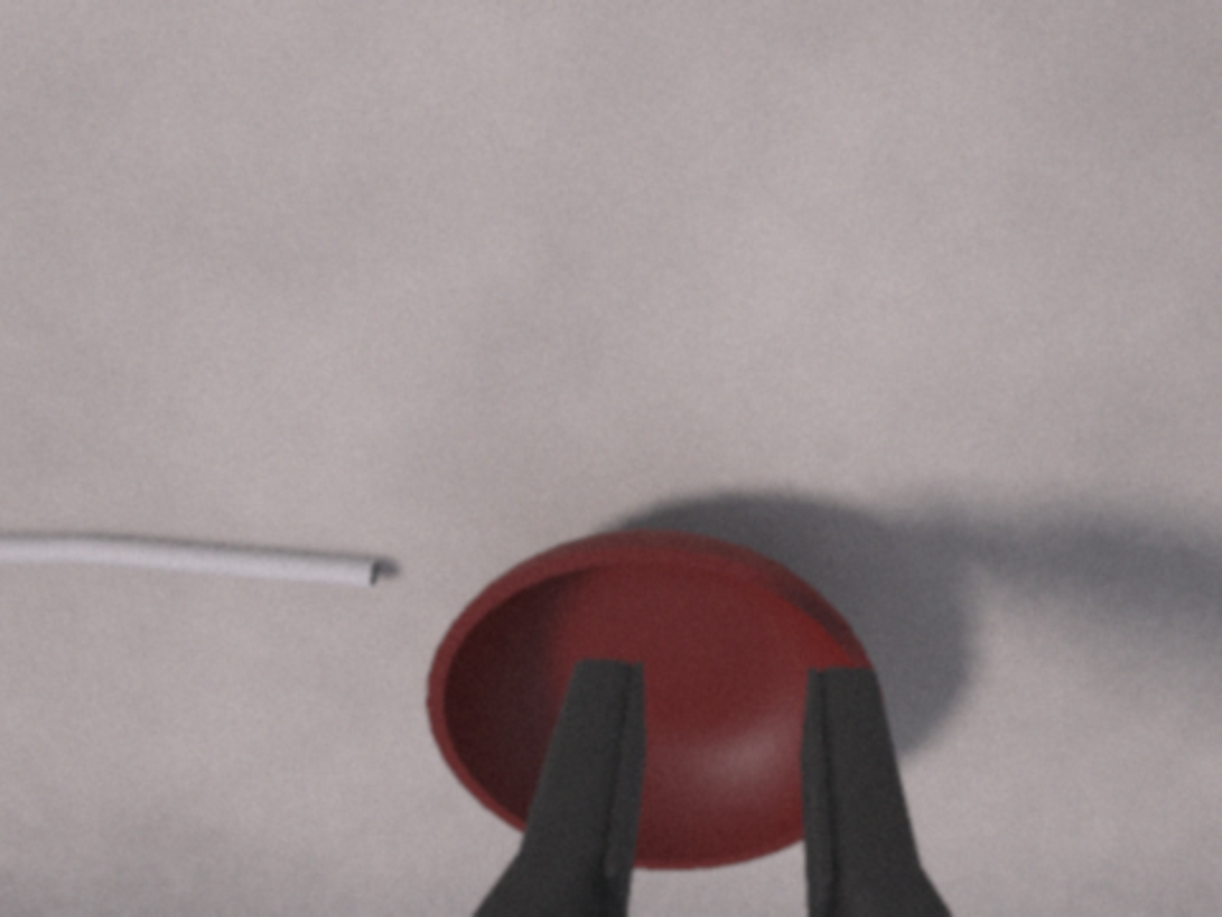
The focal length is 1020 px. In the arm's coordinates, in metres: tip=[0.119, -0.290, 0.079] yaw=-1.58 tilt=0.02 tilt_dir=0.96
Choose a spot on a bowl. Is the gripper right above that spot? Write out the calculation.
Bowl: at (696, 683)
Where the gripper would land: (731, 569)
Error right in the picture ~ -0.006 m
Error up in the picture ~ -0.044 m
Picture right, in the arm's axes = (cos(yaw), sin(yaw)) = (cos(-1.58), sin(-1.58)) = (-0.009, -1.000)
Picture up, in the arm's axes = (-sin(yaw), cos(yaw)) = (1.000, -0.009)
Move = error right * picture right + error up * picture up = -0.006 * (-0.009, -1.000) + (-0.044) * (1.000, -0.009) = (-0.044, 0.006) m
Target = tip + move = (0.119, -0.290) + (-0.044, 0.006) = (0.075, -0.284) m
Distance to move = sqrt((-0.044)**2 + 0.006**2) = 0.044 m
Lined up (within 0.02 m)? 0.044 >= 0.02, so no
